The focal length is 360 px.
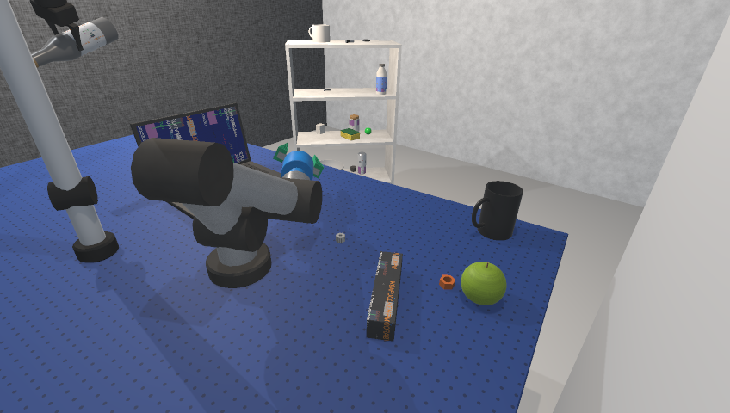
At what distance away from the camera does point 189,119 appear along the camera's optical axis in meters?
1.014

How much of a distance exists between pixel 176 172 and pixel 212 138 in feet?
2.133

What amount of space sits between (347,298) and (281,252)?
0.200 m

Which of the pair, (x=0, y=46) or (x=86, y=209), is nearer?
(x=0, y=46)

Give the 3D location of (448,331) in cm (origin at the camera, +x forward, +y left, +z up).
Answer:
(59.0, -13.6, -20.5)

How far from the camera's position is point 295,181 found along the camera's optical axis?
74.3 centimetres

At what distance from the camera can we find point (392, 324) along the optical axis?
55.4 cm

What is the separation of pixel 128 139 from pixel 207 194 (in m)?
1.155

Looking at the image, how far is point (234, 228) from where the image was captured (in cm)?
62.1

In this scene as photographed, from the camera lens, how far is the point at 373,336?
57.3cm

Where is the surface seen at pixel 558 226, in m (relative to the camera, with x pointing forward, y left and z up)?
(2.302, -1.231, -0.129)

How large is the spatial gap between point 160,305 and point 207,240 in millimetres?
138

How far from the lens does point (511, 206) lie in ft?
2.560

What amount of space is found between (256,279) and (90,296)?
0.953ft

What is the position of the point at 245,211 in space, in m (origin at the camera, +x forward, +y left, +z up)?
(0.630, 0.208, -0.008)

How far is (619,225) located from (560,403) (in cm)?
175.6

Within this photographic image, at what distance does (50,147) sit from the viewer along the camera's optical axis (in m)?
0.625

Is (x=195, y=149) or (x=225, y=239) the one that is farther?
(x=225, y=239)

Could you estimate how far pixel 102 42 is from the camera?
95.9 centimetres

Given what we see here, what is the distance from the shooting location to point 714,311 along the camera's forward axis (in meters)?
0.318

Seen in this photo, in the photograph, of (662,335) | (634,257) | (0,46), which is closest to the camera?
(662,335)

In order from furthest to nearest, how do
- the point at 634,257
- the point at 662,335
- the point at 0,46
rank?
the point at 634,257 > the point at 0,46 > the point at 662,335

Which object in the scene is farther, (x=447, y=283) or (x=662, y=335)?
(x=447, y=283)
